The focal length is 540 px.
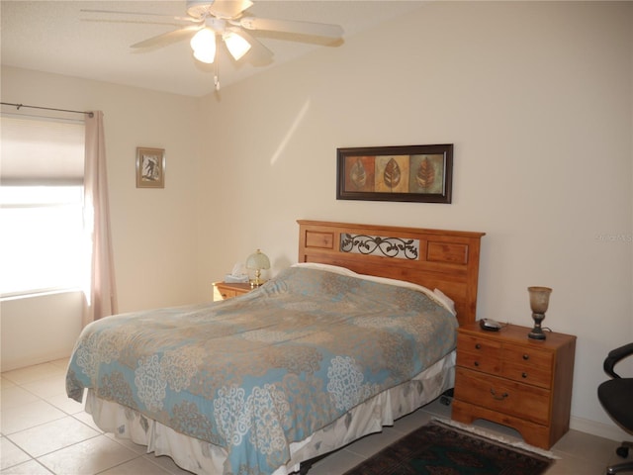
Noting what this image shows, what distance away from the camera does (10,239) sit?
451 centimetres

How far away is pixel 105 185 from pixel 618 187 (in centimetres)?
409

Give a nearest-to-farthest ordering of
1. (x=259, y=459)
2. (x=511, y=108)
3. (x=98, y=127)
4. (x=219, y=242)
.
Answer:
(x=259, y=459)
(x=511, y=108)
(x=98, y=127)
(x=219, y=242)

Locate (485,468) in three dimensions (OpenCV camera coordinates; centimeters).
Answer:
(91, 125, 293)

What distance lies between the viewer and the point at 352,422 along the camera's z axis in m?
2.93

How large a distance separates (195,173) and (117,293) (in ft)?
4.99

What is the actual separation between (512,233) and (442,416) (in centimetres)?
132

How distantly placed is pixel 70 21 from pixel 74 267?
221 centimetres

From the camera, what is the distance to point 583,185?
3.38 m

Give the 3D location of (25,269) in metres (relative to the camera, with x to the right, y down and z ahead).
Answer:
(-2.49, 0.28, 4.62)

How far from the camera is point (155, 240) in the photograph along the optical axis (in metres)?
5.54

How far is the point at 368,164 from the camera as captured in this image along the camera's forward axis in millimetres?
4434

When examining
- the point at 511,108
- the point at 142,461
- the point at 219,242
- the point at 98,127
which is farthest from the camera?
the point at 219,242

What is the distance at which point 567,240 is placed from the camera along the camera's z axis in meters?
3.45

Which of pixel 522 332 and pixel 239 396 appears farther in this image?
pixel 522 332

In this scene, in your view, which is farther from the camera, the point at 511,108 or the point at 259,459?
the point at 511,108

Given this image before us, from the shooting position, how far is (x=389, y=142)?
4332 millimetres

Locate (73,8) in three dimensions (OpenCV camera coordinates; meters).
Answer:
(-1.58, -1.49, 3.51)

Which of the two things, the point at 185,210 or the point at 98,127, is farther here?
the point at 185,210

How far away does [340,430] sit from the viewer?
2.87 m

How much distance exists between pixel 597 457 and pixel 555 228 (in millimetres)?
1381

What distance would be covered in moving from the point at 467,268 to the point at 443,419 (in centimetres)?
104

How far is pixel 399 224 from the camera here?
427cm
